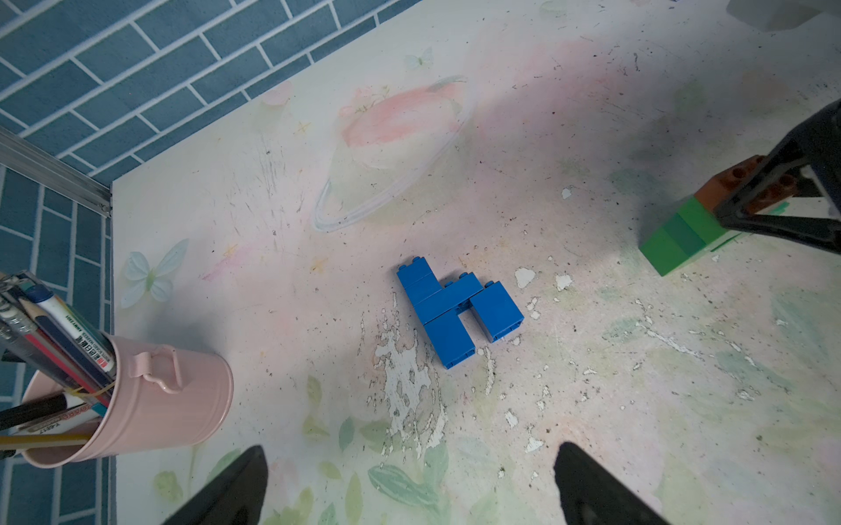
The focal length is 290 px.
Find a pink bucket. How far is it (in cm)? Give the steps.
Location: (173, 389)
Edge pixels: (114, 337), (133, 452)
Apparent size = sqrt((133 - 114)^2 + (452 - 337)^2) = 117 px
Real size: about 9.3 cm
Depth = focal length * real size / apparent size = 290 * 9.3 / 117 = 23.1 cm
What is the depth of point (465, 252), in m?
0.314
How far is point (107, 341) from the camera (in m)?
0.234
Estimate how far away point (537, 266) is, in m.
0.293
